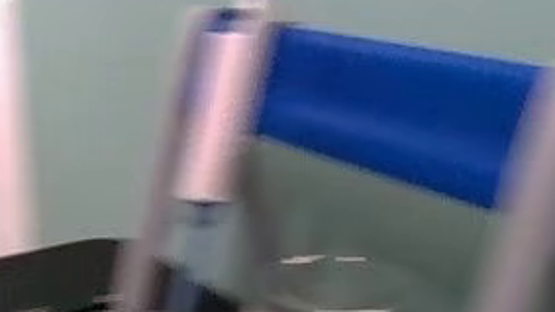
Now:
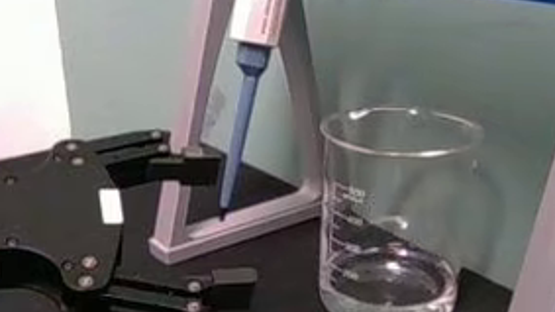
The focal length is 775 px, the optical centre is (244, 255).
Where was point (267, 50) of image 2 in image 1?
[221, 207]
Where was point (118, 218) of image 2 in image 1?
out of view
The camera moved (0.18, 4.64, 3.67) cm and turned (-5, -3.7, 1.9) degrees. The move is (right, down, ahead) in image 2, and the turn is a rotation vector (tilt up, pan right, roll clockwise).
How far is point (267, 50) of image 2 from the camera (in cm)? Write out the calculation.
Match in image 1: (221, 207)
Lens distortion: small
Corrected for the turn = (221, 207) rotated by (5, 3.7, -1.9) degrees = (268, 139)
Shift in y = 139 − 50 = 89 px
Pixels from centre = 139 − 255 = -116 px
Depth = (focal length × move down − pixels from centre × move ahead) ÷ shift = (775 × 4.64 − (-116) × 3.67) ÷ 89 = (3596 − (-425.72)) ÷ 89 = 4021.72 ÷ 89 = 45.2 cm
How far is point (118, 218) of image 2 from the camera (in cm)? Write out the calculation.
Match in image 1: out of view, so can't triangulate
Estimated depth ≈ 31.8 cm
